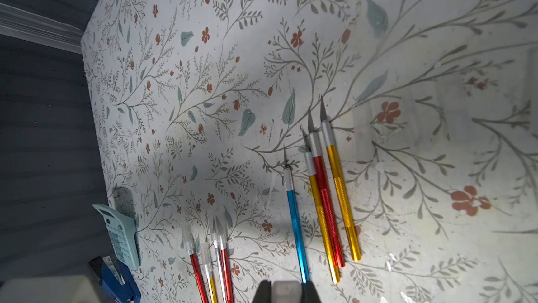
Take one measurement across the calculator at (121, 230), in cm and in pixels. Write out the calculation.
Physical span ~ 13.9 cm
Edge pixels: (110, 207), (138, 267)
Apparent span = sqrt((138 - 110)**2 + (267 - 207)**2) = 66 px
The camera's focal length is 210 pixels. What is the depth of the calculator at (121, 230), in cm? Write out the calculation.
Depth = focal length * physical span / apparent span = 210 * 13.9 / 66 = 44.2 cm
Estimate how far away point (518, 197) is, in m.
0.122
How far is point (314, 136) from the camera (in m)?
0.188
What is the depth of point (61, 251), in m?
0.516
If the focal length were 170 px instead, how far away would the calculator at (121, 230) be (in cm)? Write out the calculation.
Depth = focal length * physical span / apparent span = 170 * 13.9 / 66 = 35.8 cm
